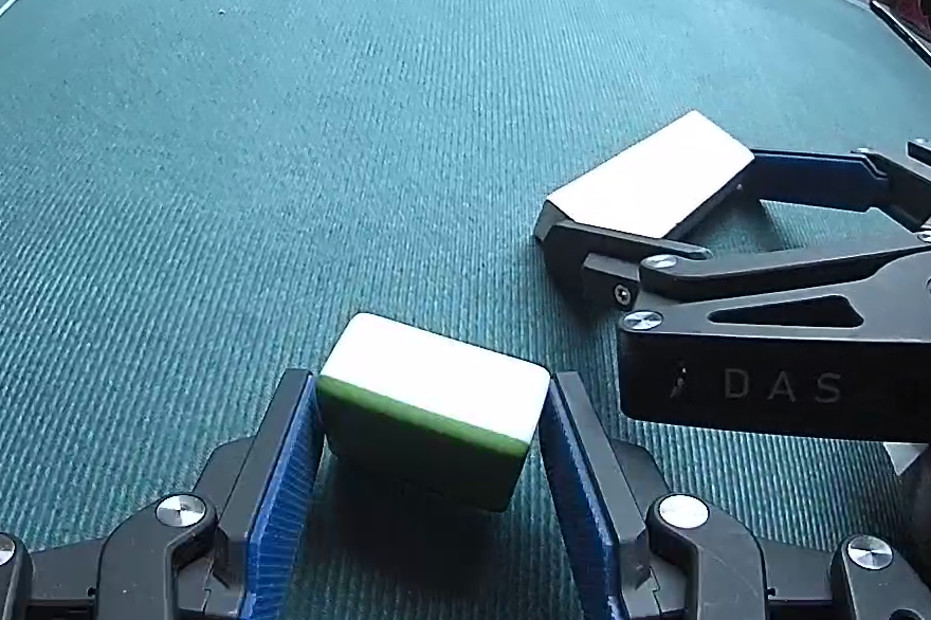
<question>In image terms, which way, left or right, should the gripper shift to go from the mahjong tile near column 434, row 409 over to the white block near column 649, row 177? Answer in JSON.</question>
<answer>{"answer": "right"}</answer>
<question>If this photo were cut into a left photo and a right photo, which one, left or right, would the white block near column 649, row 177 mostly fit into? Answer in JSON.</question>
<answer>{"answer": "right"}</answer>
<question>Swinging the camera right or left would put the green table cloth near column 88, row 156 closer to the centre of view. Which is it? Answer in JSON.</question>
<answer>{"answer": "left"}</answer>
<question>Someone says the white block near column 649, row 177 is nearer to the camera than the mahjong tile near column 434, row 409. Are they right? Answer in JSON.</question>
<answer>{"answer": "no"}</answer>
